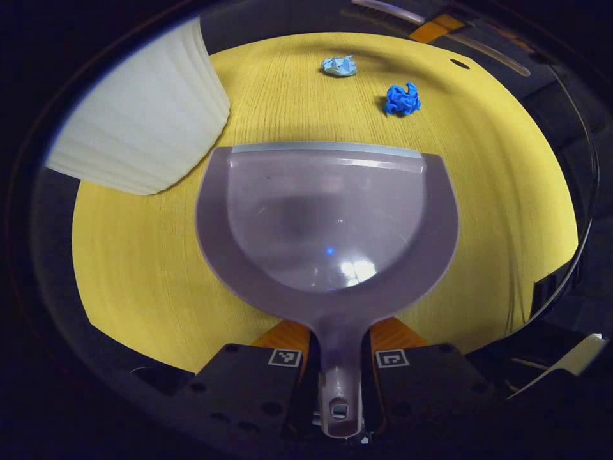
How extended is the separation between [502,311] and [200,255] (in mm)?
360

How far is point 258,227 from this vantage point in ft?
0.541

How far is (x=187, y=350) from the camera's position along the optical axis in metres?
0.168

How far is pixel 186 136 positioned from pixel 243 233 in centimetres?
11.8

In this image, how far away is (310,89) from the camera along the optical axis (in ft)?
0.665

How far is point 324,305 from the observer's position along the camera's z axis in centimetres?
12.7

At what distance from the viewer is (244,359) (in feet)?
0.239

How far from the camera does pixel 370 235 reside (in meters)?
0.159

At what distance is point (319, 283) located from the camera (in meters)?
0.151

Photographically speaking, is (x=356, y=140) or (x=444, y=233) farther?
(x=356, y=140)

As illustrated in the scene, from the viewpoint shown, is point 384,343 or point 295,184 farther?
point 295,184

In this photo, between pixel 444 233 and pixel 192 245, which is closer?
pixel 444 233

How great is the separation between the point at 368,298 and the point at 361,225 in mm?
67

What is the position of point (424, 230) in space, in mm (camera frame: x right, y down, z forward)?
(97, 1, 150)

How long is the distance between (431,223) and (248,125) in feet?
0.733

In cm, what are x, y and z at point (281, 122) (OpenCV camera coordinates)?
(-3.3, -13.5, 19.8)

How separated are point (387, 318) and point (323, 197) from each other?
0.376ft

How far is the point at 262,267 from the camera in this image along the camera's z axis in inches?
6.18

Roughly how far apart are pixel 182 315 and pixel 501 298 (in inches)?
14.72

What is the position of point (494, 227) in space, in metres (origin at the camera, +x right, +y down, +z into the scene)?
(0.217, -0.004, 0.164)

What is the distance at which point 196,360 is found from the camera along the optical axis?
16.5 cm

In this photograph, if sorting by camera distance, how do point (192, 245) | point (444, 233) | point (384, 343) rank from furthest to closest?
point (192, 245) > point (444, 233) > point (384, 343)

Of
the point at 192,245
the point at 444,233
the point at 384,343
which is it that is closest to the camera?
the point at 384,343
